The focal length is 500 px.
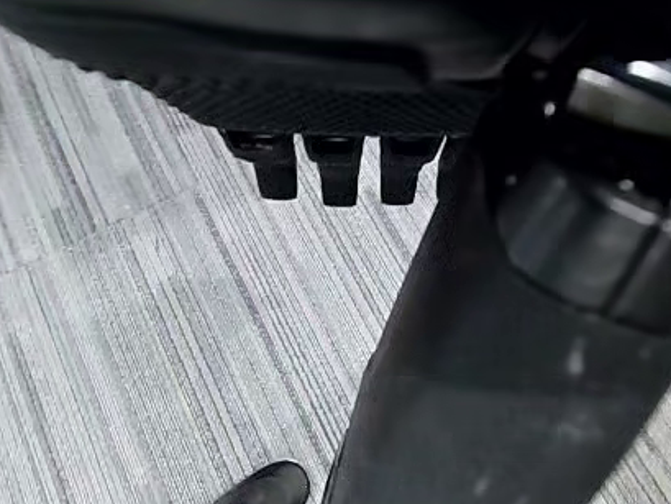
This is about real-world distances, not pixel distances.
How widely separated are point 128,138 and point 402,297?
756 mm

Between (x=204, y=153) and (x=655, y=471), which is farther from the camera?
(x=204, y=153)

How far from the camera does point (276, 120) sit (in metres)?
0.082

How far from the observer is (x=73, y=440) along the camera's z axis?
61.9 cm

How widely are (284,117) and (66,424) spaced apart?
67.2cm

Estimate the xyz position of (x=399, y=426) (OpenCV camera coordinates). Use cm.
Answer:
(0.9, 2.4, 6.8)

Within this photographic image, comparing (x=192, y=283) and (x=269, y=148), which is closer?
(x=269, y=148)

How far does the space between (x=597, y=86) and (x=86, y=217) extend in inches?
29.71

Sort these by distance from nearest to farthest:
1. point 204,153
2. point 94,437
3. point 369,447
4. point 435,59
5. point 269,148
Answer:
point 435,59 < point 369,447 < point 269,148 < point 94,437 < point 204,153

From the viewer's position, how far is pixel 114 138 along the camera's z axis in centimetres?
74.4

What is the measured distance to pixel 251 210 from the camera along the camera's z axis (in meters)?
0.690

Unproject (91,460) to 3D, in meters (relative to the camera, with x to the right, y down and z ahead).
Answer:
(-0.289, 0.249, 0.610)

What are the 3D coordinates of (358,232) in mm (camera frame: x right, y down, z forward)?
(32, -26, 667)

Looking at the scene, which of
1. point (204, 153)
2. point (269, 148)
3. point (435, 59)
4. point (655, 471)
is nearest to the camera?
point (435, 59)

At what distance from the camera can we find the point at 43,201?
2.369 feet

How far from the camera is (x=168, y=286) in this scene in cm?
66.8

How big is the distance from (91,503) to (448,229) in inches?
26.76

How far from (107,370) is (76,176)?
280 millimetres

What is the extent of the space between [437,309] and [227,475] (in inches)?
23.78

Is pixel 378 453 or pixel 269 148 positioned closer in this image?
pixel 378 453

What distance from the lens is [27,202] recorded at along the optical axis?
28.47 inches

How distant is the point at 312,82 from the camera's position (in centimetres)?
6.4

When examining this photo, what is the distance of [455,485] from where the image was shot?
6.6 centimetres
